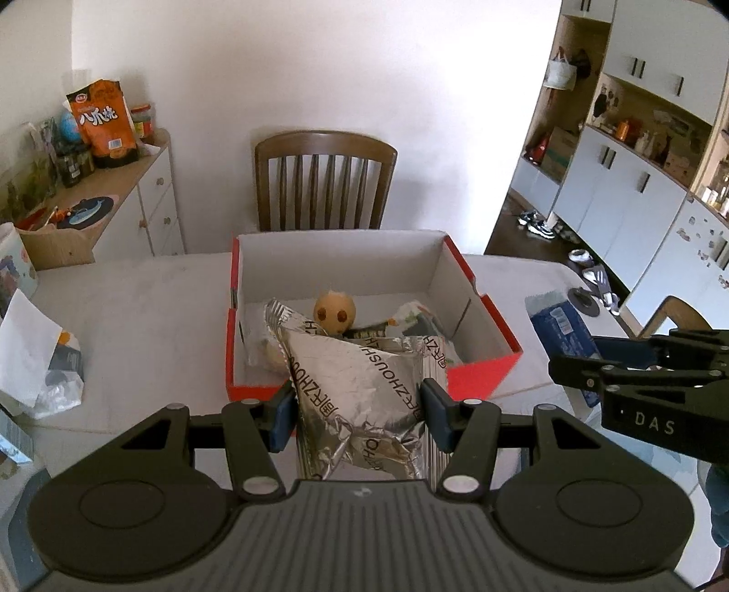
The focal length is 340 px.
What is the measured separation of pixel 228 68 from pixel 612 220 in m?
2.346

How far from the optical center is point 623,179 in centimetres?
164.7

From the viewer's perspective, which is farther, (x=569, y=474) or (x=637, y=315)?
(x=637, y=315)

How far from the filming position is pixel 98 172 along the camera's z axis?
26.50 inches

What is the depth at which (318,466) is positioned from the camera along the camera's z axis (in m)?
0.117

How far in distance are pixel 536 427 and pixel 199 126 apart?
1.135 metres

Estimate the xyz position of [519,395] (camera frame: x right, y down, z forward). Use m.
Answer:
(0.208, 0.120, 0.404)

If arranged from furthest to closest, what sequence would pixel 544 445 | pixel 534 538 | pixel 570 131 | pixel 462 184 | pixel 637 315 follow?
pixel 570 131, pixel 637 315, pixel 462 184, pixel 544 445, pixel 534 538

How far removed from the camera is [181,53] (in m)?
0.690

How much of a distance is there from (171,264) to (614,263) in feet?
8.069

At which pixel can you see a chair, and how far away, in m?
(325, 182), 1.108 m

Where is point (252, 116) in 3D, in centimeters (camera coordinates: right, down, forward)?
(-33.8, -57.8, 90.4)

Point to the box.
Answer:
(479, 369)

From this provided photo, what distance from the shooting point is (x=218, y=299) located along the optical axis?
45.0cm

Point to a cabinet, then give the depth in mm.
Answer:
(151, 205), 772 mm

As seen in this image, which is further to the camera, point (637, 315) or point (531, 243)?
point (531, 243)

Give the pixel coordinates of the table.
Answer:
(128, 301)

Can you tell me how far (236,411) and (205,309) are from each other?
38.6 centimetres

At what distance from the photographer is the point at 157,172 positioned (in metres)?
0.796

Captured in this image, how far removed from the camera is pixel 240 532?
45 millimetres

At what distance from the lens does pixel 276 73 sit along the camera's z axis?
823 mm
